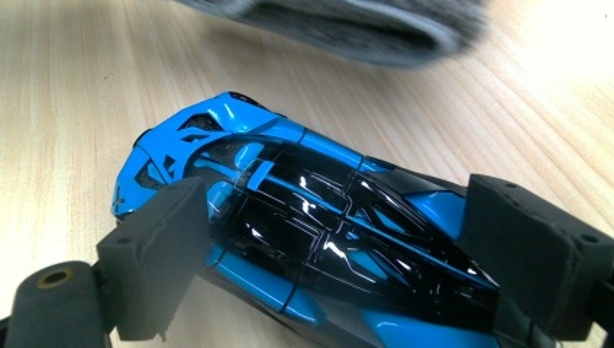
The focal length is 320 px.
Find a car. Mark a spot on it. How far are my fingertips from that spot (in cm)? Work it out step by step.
Where the fingertips would meet: pixel (331, 191), depth ≈ 11.2 cm
Car: pixel (333, 250), depth ≈ 8.0 cm
Forward = object depth - fingertip depth = 8.0 - 11.2 = -3.2 cm
Right of the fingertips ≈ -0.2 cm
Down from the fingertips ≈ 1.3 cm
Total distance = √(forward² + right² + down²) = √((-3.2)² + (-0.2)² + 1.3²) = 3.5 cm
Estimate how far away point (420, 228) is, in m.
0.084
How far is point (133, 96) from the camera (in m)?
0.165
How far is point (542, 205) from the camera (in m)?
0.067
